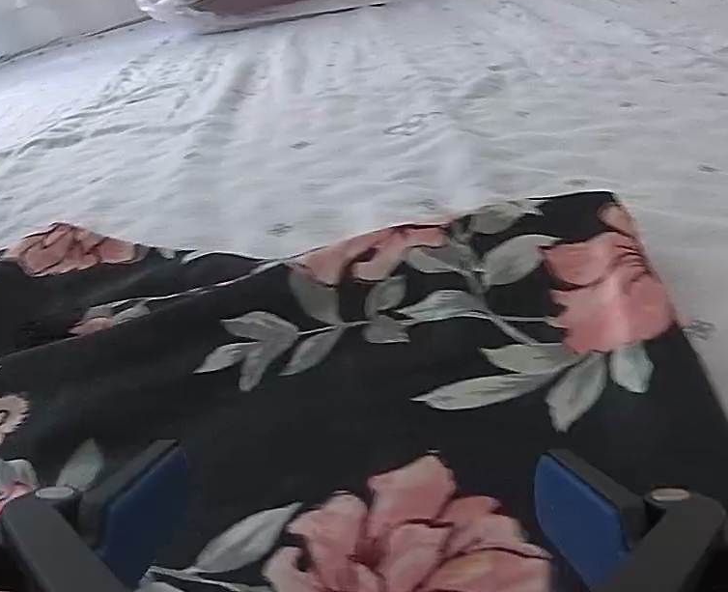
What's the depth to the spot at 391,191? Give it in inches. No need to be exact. 16
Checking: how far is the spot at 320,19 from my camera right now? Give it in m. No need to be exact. 1.14
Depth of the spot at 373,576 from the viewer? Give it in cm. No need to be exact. 17
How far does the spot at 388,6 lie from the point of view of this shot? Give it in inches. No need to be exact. 45
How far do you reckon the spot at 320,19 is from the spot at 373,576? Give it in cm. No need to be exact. 111
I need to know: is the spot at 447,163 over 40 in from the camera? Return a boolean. False
